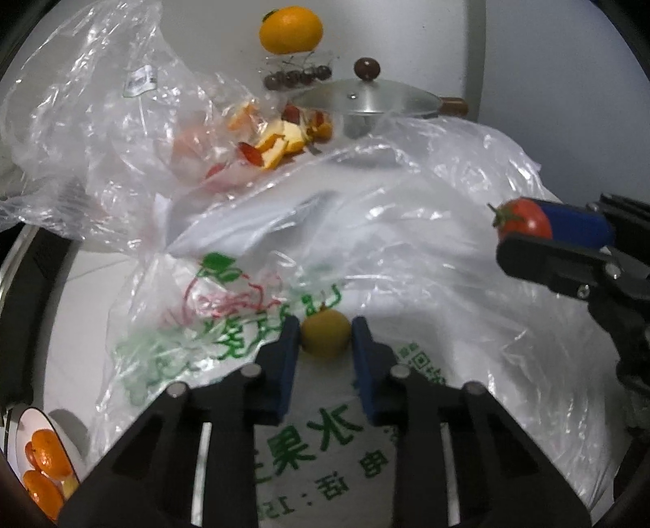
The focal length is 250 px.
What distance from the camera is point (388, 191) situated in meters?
0.114

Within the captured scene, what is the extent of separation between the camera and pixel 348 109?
192 millimetres

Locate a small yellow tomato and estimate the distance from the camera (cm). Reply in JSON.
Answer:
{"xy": [325, 334], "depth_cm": 11.1}

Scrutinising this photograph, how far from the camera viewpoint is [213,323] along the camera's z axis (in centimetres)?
12.9

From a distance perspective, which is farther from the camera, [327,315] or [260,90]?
[260,90]

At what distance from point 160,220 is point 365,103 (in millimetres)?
198

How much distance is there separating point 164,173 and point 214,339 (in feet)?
0.445

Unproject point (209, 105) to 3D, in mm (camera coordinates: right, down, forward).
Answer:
(-104, -143, 176)

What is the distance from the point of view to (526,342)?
10.6 centimetres

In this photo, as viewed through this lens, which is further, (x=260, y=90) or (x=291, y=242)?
(x=260, y=90)

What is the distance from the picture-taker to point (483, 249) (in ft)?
0.391

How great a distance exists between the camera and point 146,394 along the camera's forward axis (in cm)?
10.2

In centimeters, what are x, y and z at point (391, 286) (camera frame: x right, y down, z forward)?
(3.9, 1.4, 14.0)

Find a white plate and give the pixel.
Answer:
(61, 435)

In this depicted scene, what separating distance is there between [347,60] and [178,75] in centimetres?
40.3

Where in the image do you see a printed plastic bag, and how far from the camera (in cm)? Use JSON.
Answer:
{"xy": [322, 399], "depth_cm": 10.9}

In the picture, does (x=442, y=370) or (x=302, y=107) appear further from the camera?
(x=302, y=107)

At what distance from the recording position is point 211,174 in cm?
19.2

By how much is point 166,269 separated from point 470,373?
0.565 feet

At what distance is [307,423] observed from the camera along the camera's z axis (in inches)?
4.02
